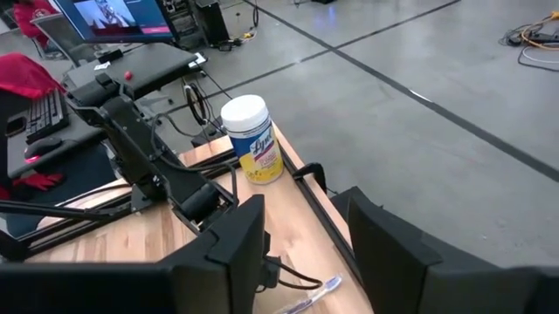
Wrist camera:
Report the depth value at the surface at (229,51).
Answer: Roughly 13.0 feet
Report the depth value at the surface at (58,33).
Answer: Roughly 7.2 feet
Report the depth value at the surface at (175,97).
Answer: Roughly 10.3 feet
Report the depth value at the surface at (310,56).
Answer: Roughly 10.9 feet
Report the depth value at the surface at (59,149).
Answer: Roughly 3.3 feet
